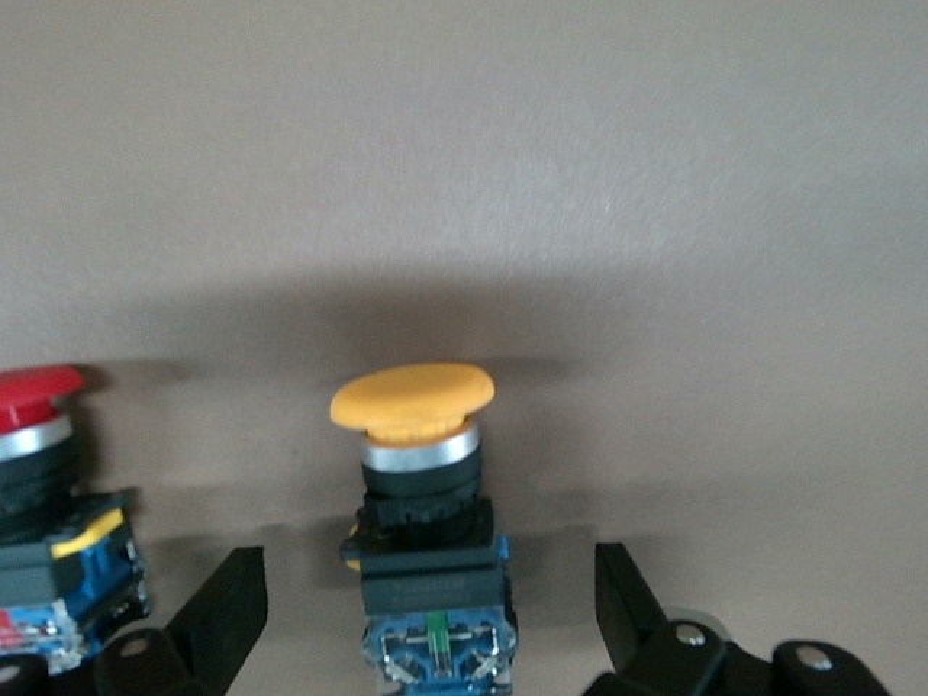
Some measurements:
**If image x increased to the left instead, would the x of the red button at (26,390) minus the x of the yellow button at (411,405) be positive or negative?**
positive

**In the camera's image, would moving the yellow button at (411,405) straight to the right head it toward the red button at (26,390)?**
no

